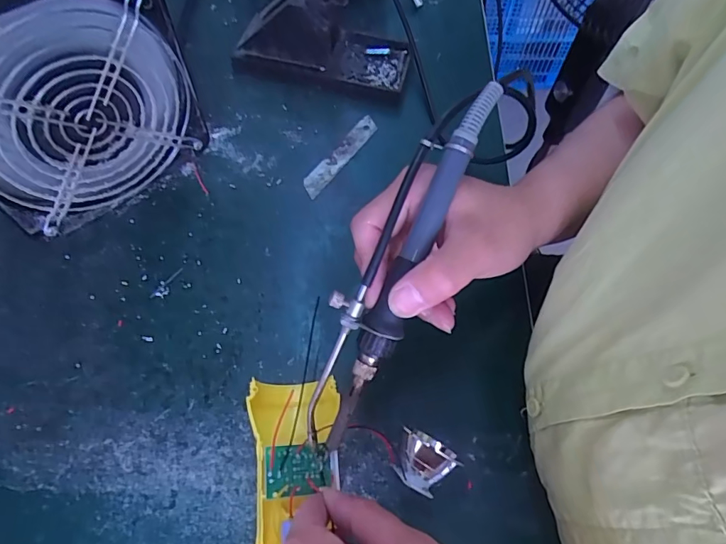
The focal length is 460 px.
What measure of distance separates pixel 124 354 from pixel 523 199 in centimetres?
26.2

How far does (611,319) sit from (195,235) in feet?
0.910

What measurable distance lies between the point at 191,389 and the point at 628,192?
0.881ft

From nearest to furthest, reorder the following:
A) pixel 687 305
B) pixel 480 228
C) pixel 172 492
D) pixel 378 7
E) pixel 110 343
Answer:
pixel 687 305 → pixel 480 228 → pixel 172 492 → pixel 110 343 → pixel 378 7

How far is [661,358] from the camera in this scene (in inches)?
7.52

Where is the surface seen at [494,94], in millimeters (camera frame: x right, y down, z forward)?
(64, -86, 225)

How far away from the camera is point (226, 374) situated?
0.296 meters

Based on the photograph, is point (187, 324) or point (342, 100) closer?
point (187, 324)

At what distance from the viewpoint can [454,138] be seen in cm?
22.5

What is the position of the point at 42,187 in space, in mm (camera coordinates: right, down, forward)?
(-207, -55, 298)

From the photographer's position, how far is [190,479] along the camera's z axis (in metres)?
0.265

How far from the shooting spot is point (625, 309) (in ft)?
0.697

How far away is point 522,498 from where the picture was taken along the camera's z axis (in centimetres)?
26.9

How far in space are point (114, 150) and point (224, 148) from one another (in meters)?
0.092

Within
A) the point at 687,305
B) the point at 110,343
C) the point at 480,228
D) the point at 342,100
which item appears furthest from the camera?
the point at 342,100

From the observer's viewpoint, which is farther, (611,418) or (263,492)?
(263,492)

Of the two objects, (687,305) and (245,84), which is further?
(245,84)

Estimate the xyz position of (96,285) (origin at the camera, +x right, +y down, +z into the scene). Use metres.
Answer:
(-0.184, 0.009, 0.320)

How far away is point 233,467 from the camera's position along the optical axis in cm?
26.9

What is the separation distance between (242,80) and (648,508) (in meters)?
0.423

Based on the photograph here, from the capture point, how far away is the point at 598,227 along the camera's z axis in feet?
0.767

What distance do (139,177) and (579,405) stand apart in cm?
32.7

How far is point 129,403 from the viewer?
0.931 ft
